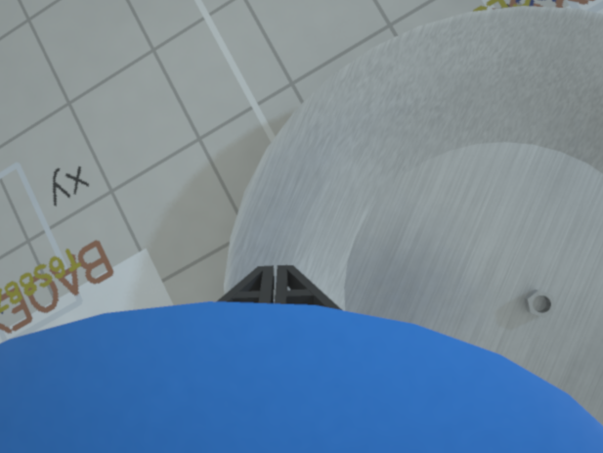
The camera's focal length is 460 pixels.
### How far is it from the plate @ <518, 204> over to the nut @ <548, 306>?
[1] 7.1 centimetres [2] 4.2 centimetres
[2]

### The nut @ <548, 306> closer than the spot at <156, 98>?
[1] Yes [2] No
[1]

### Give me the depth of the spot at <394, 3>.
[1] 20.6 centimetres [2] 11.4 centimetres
[1]

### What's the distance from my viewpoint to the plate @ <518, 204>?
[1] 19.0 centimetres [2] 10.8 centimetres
[1]

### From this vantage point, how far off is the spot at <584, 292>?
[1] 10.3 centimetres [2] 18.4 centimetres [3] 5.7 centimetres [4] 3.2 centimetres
[2]

